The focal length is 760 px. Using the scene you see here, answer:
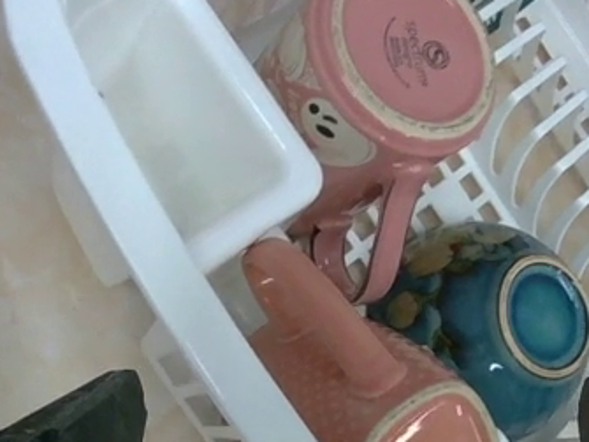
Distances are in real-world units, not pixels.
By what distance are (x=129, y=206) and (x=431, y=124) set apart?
0.419ft

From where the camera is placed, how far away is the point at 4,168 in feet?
1.149

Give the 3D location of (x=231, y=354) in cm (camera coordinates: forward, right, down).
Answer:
(21.3, -1.7, 3.8)

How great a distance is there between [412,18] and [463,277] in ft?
0.398

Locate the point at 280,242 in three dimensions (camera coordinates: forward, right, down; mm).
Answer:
(275, -4, 8)

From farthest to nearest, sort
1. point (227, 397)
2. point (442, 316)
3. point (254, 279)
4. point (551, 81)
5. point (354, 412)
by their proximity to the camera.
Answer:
point (551, 81) > point (442, 316) > point (254, 279) > point (354, 412) > point (227, 397)

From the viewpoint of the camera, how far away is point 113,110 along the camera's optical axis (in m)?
0.310

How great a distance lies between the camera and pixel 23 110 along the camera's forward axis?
36.2 cm

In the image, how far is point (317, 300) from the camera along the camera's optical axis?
252 millimetres

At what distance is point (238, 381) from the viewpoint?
212mm

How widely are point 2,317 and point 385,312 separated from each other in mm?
168

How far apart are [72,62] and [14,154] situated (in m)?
0.148

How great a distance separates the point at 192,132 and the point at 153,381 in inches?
5.00

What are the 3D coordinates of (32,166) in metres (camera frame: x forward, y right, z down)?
(0.355, -0.117, -0.024)

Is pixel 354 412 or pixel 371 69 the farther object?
pixel 371 69

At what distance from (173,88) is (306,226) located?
82 mm

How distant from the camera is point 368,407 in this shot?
0.230 metres

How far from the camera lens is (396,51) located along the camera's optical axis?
0.973 feet

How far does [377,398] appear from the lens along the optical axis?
0.233m

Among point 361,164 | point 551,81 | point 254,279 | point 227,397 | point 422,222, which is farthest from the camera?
point 551,81

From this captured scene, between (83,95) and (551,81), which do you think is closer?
(83,95)

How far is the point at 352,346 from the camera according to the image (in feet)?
0.791

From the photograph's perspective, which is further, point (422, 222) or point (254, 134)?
point (422, 222)
